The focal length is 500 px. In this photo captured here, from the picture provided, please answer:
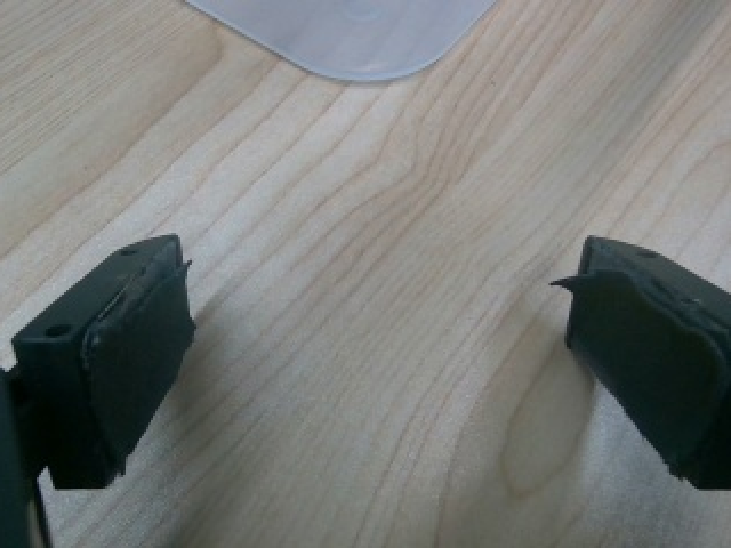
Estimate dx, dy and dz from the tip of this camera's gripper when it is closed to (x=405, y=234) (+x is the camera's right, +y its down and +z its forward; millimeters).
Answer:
(4, -11, 0)

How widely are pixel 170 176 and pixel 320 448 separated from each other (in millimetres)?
72

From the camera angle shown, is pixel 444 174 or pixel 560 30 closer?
pixel 444 174

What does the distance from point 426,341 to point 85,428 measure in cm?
6.3

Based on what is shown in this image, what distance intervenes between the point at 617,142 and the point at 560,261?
39mm

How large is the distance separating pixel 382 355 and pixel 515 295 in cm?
3.2

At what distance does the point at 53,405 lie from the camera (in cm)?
6.0

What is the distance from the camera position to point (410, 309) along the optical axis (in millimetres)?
105

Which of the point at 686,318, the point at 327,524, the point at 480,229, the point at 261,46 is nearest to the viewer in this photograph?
the point at 686,318

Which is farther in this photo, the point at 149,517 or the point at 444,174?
the point at 444,174

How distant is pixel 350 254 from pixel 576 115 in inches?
2.80

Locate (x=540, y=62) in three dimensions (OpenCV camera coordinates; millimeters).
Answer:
(47, -58, 137)

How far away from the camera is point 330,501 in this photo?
0.290 feet

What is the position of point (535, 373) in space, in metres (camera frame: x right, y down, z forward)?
(0.034, 0.020, 0.100)

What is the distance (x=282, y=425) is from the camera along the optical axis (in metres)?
0.093

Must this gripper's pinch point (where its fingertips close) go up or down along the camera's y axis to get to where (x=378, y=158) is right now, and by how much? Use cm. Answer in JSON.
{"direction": "up", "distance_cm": 3.0}

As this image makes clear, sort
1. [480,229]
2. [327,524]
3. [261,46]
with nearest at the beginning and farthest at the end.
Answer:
[327,524] → [480,229] → [261,46]

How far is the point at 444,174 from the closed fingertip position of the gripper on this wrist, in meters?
0.030

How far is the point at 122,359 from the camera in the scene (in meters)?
0.067

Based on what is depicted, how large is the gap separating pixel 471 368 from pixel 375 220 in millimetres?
39

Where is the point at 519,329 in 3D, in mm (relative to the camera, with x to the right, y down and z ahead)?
(32, 12, 104)

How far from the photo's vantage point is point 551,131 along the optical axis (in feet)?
0.416

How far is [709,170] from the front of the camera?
0.124 metres

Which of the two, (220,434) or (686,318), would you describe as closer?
(686,318)

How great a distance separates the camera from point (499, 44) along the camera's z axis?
0.139 metres

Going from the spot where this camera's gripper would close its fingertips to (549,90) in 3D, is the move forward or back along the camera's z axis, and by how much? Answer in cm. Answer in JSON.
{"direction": "forward", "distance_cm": 2.1}

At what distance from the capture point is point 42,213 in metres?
0.110
